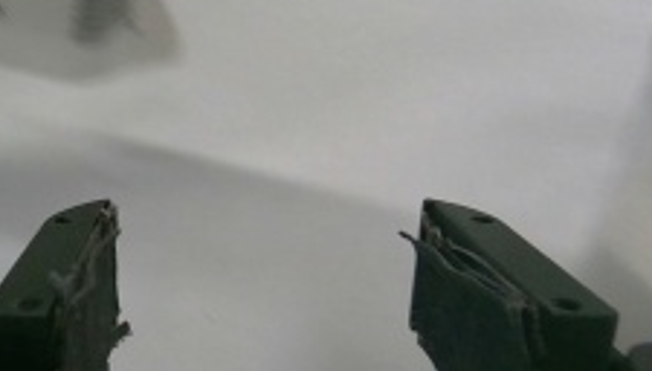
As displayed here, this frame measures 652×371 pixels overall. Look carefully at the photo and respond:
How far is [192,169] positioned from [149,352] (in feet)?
0.243

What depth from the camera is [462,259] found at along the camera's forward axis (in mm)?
91

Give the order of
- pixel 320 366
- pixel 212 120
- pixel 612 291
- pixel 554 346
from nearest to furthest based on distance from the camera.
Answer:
pixel 554 346, pixel 320 366, pixel 612 291, pixel 212 120

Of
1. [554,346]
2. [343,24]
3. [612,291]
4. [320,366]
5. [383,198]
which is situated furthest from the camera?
[343,24]

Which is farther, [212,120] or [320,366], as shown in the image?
[212,120]

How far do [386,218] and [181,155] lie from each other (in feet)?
0.249

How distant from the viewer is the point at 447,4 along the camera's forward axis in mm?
302

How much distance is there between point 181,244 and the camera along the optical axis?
0.613 feet

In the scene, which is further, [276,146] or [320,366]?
[276,146]

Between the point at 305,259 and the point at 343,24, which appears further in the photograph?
the point at 343,24

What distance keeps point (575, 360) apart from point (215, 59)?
22.1 centimetres

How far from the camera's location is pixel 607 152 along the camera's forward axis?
0.725ft

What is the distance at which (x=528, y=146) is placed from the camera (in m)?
0.224

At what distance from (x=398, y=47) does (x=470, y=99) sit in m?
0.046

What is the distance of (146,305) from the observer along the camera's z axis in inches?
6.67

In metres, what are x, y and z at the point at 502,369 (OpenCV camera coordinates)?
(0.021, 0.022, 0.079)

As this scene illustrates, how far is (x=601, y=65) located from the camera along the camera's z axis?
261 mm

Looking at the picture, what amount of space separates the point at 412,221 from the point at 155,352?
86 mm

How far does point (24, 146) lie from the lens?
0.734 ft

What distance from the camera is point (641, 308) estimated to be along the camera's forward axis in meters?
0.174

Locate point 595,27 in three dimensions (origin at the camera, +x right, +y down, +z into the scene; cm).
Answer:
(10.7, -6.4, 28.2)

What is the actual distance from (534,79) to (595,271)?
9.5cm

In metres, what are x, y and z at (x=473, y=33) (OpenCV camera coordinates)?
(0.060, -0.063, 0.281)
